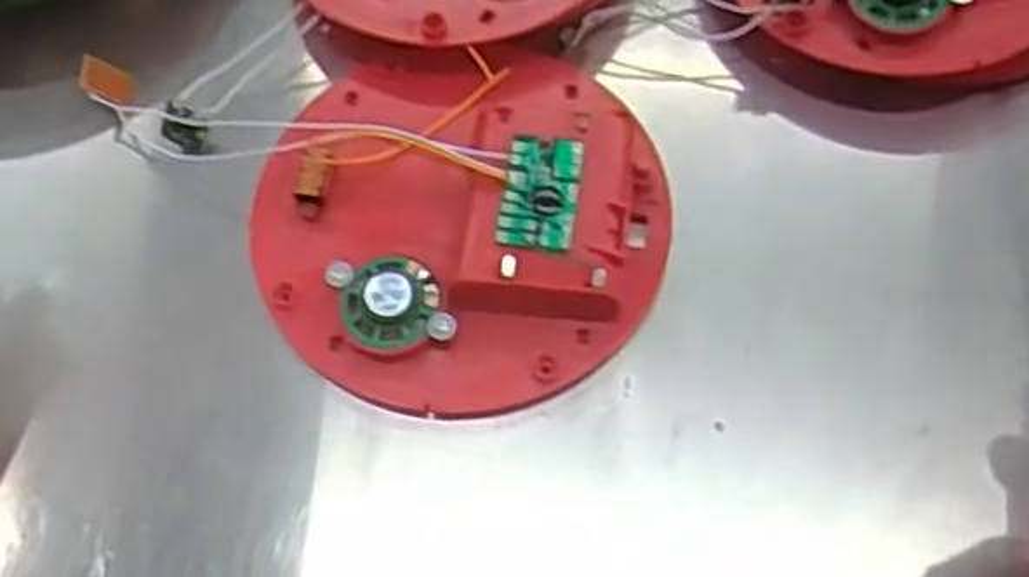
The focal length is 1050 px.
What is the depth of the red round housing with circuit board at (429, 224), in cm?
31.1
